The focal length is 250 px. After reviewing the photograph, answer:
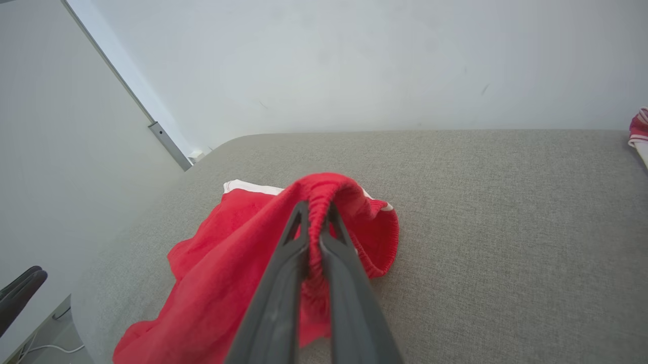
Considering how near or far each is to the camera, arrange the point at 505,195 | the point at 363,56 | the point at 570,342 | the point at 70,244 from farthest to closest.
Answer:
1. the point at 70,244
2. the point at 363,56
3. the point at 505,195
4. the point at 570,342

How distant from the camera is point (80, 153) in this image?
0.83m

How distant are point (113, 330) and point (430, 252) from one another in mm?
385

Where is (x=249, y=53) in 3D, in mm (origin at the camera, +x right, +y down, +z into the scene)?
(-188, -373, 622)

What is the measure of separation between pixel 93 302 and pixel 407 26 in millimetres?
669

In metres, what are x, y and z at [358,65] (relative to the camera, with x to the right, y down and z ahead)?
(0.069, -0.276, 0.505)

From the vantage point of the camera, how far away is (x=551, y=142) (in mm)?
275

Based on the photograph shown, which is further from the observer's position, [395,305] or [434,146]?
[434,146]

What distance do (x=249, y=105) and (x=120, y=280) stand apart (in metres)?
0.57

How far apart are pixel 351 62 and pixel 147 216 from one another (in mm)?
503

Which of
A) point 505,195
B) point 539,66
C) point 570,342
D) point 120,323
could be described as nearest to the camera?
point 570,342

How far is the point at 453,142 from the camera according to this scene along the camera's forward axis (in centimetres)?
33.0

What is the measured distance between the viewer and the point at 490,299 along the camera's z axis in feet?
0.58

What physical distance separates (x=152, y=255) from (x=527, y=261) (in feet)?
1.47

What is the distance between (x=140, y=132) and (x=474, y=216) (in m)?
1.18

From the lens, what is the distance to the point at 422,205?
255 mm

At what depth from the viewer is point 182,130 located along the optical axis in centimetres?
105.6

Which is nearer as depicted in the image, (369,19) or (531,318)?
(531,318)

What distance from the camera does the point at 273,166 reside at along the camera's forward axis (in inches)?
16.51

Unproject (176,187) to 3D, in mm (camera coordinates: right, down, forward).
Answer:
(-309, -28, 515)

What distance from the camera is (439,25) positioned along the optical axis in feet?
1.29

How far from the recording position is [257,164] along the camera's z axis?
1.473 feet

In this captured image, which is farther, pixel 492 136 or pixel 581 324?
pixel 492 136
